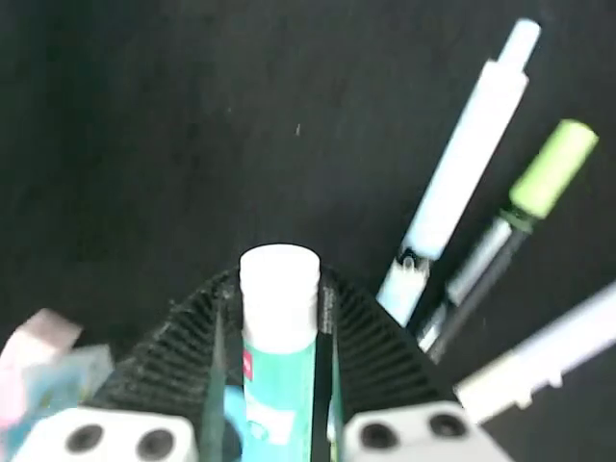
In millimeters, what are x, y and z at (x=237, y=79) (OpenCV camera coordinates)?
(-18, -40, 121)

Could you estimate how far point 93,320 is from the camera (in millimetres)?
153

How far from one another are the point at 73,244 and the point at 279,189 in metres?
0.07

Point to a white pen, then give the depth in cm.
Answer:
[462, 177], 12.8 cm

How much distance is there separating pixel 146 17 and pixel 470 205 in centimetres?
10.6

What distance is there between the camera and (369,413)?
8.4 centimetres

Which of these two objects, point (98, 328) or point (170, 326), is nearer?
point (170, 326)

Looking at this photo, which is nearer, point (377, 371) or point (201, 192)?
point (377, 371)

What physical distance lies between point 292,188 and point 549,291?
92 millimetres

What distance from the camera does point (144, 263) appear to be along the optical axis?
14.4cm

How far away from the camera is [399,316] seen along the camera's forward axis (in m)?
0.14

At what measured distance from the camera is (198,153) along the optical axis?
0.425 ft

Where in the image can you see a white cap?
(280, 279)

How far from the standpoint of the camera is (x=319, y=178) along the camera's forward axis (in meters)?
0.13

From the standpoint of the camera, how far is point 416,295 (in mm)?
141

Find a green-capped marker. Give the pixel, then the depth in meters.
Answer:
(541, 188), 0.127 meters

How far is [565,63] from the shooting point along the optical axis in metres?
0.12

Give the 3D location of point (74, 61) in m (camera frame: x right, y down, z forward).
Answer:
(-0.062, -0.045, 0.120)

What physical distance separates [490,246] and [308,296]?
0.196 ft
